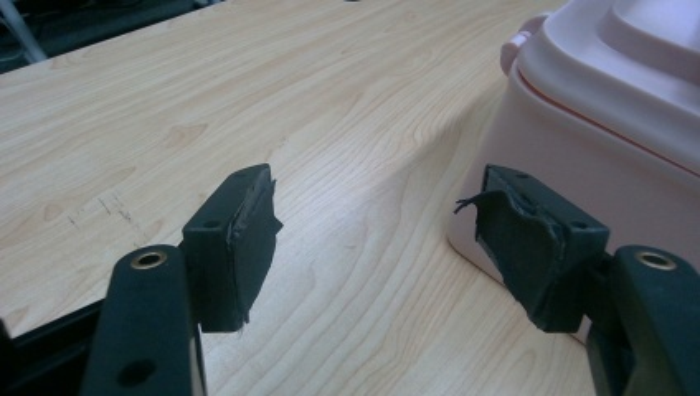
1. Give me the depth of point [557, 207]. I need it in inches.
Depth: 3.2 inches.
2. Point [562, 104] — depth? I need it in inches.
Maybe 5.5 inches.
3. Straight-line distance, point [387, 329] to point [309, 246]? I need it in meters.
It's about 0.072 meters.
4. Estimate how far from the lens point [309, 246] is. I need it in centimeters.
The camera is 23.8 centimeters from point [309, 246].
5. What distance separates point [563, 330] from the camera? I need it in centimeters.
7.9 centimeters or so.
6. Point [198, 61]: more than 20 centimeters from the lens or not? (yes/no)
Yes
